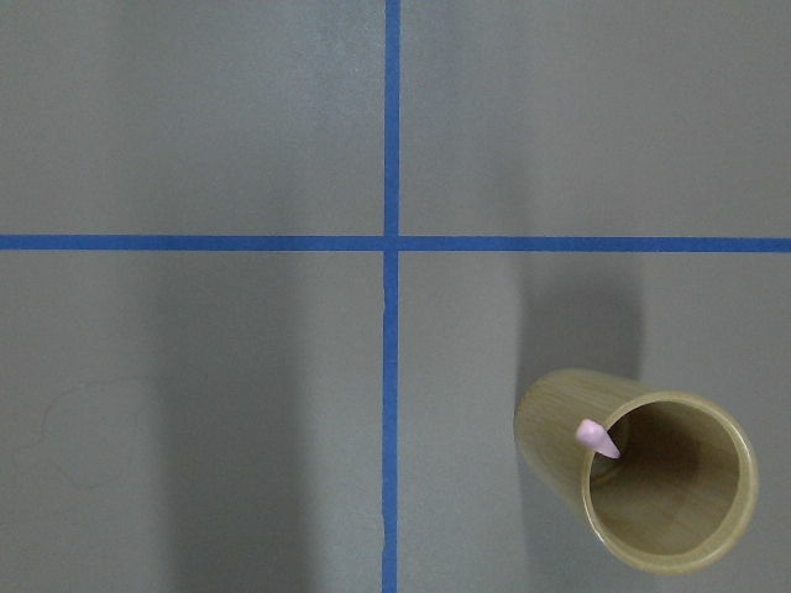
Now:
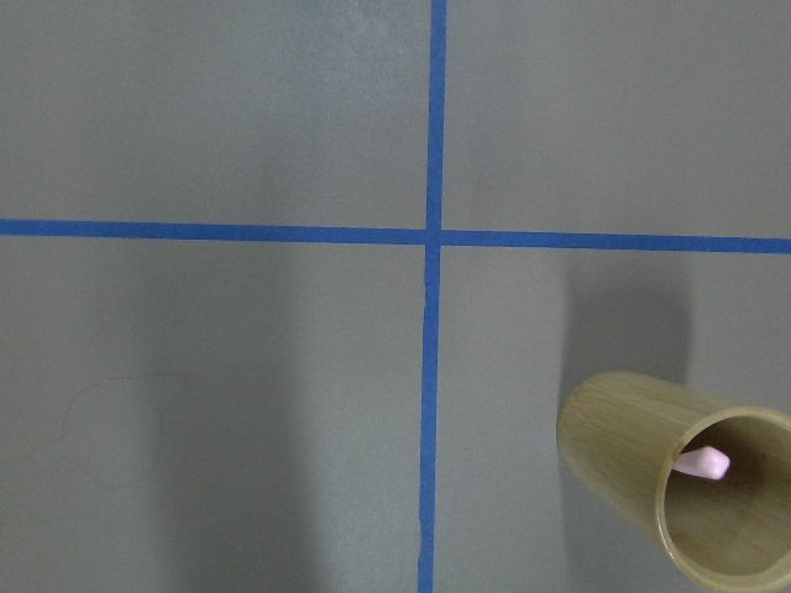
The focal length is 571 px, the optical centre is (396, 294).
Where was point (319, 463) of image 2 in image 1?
[285, 462]
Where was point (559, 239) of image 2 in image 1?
[511, 242]
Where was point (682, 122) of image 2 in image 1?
[627, 130]
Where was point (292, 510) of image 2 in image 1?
[260, 508]
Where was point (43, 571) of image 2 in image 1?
[23, 569]
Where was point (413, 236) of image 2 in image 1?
[372, 242]
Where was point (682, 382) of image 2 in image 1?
[635, 378]
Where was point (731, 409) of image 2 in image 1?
[651, 394]
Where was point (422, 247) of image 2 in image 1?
[380, 253]
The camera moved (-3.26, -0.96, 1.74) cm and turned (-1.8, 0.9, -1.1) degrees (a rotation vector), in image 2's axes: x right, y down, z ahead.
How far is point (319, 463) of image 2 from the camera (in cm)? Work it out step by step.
Match in image 1: (285, 462)
Lens distortion: small
Corrected for the turn = (285, 462) rotated by (1.8, -0.9, 1.1) degrees = (274, 441)
Parallax in x = 274 - 319 = -45 px
Pixels from centre = 274 - 396 = -122 px
Depth = (focal length · move right - pixels from centre · move ahead) / parallax = (571 · (-3.26) - (-122) · 1.74) / (-45) = (-1861.46 - (-212.28)) / (-45) = -1649.18 / (-45) = 36.6 cm
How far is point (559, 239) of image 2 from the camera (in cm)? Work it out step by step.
Match in image 1: (511, 242)
Lens distortion: small
Corrected for the turn = (511, 242) rotated by (1.8, -0.9, 1.1) degrees = (503, 226)
Parallax in x = 503 - 559 = -56 px
Pixels from centre = 503 - 396 = 107 px
Depth = (focal length · move right - pixels from centre · move ahead) / parallax = (571 · (-3.26) - 107 · 1.74) / (-56) = (-1861.46 - 186.18) / (-56) = -2047.64 / (-56) = 36.6 cm
